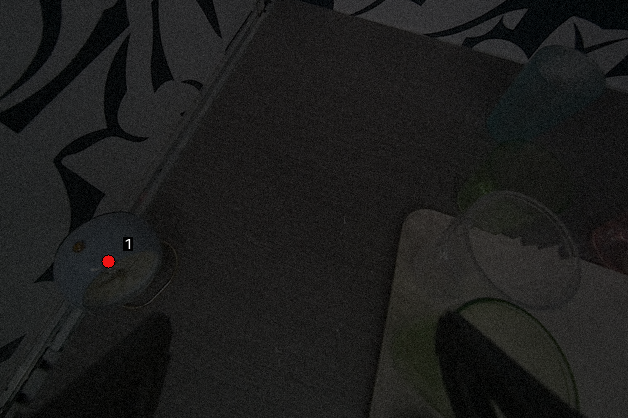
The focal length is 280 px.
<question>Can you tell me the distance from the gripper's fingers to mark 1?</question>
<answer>The fingertips are 9 inches from mark 1.</answer>
